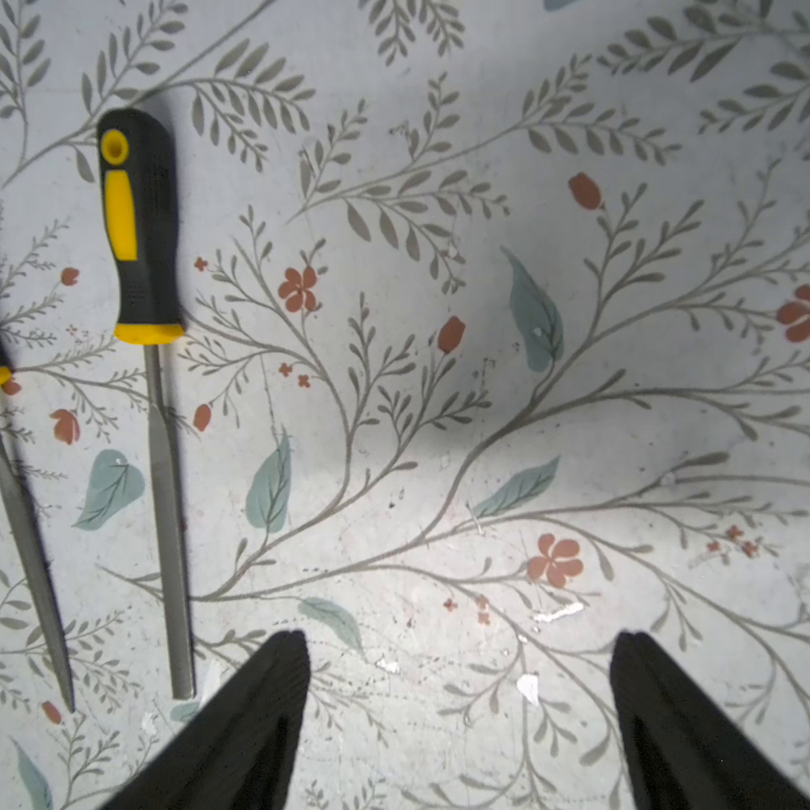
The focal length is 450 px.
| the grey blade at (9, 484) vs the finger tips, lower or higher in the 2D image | higher |
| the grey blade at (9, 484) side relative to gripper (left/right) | left |
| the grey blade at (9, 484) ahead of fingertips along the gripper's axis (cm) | 6.6 |
